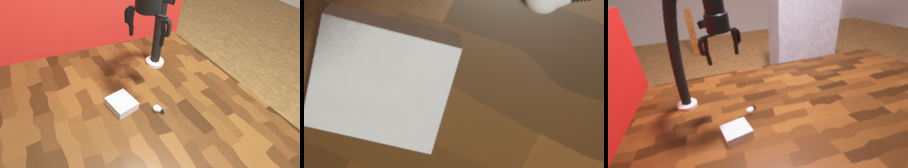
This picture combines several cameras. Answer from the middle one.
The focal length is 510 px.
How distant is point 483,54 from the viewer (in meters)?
0.395

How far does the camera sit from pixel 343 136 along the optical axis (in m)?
0.418

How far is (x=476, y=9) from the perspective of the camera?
0.381 meters

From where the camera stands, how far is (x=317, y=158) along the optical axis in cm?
42.6

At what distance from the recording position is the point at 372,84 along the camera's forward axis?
0.365 metres

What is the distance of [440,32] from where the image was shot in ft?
1.248

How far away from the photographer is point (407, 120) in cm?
37.7
